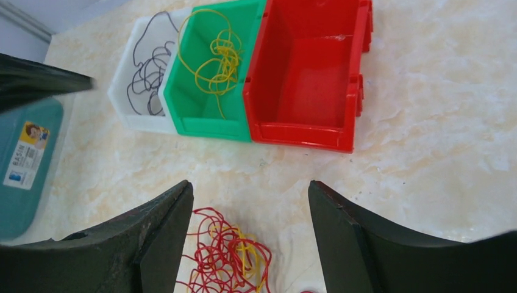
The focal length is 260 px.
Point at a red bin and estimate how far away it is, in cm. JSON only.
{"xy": [302, 91], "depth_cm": 35.3}
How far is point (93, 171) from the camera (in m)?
0.484
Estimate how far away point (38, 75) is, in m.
0.159
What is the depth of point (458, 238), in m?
0.241
